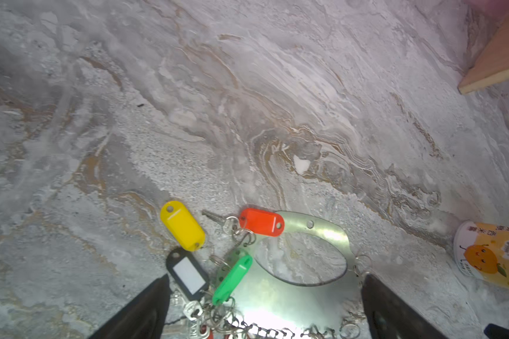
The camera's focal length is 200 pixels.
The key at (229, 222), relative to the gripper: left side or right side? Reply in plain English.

Left for the key at (229, 222).

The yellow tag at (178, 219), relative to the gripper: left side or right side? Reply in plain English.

Left for the yellow tag at (178, 219).

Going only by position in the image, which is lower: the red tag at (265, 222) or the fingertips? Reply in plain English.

The fingertips are lower in the image.

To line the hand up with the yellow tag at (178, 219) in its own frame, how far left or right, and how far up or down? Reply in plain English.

The gripper should go 77 millimeters to the left and 29 millimeters down.

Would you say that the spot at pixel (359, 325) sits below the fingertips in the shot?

Yes.

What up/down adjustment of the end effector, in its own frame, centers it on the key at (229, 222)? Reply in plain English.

The TCP, moving up or down in the gripper frame to center on the key at (229, 222), needs to go 41 millimeters down.

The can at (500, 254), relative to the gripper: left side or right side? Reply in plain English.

Right for the can at (500, 254).

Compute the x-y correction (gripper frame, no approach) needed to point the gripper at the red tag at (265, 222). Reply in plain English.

Aligning the claw with the red tag at (265, 222) in the gripper's own frame takes 2 millimeters to the right and 44 millimeters down.

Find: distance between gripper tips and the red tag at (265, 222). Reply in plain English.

Distance is 107 millimeters.

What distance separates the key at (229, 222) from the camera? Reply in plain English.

I'd say 197 millimeters.

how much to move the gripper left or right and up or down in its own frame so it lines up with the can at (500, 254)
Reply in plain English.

To center the can at (500, 254) on the tool axis, the gripper moves 286 millimeters to the right and 102 millimeters down.

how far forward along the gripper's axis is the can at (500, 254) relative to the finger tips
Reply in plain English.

108 millimeters.

